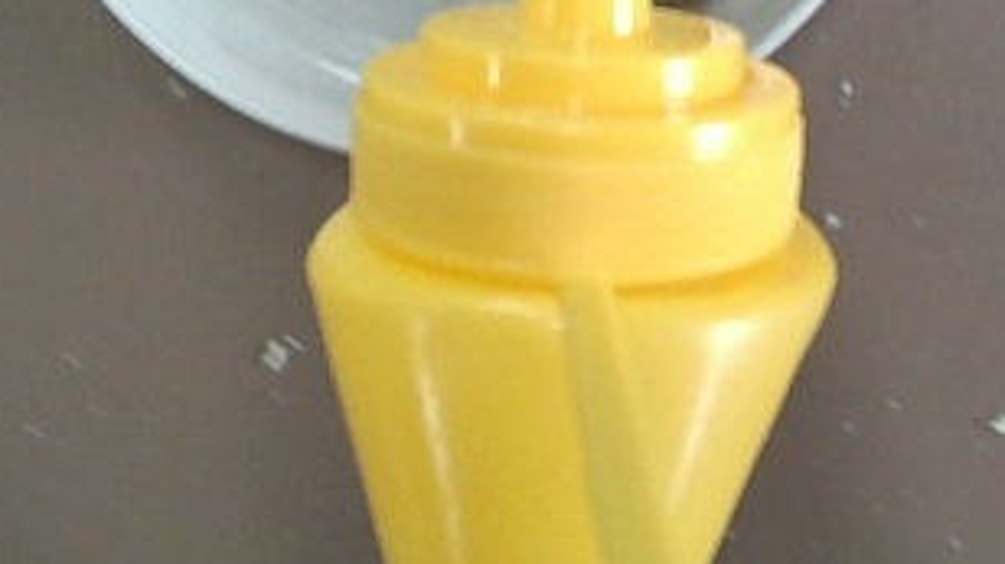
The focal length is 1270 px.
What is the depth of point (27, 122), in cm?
30.1
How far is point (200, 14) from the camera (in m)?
0.272
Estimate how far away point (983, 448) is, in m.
0.289
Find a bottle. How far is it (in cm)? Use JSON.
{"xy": [579, 132], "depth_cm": 8.8}
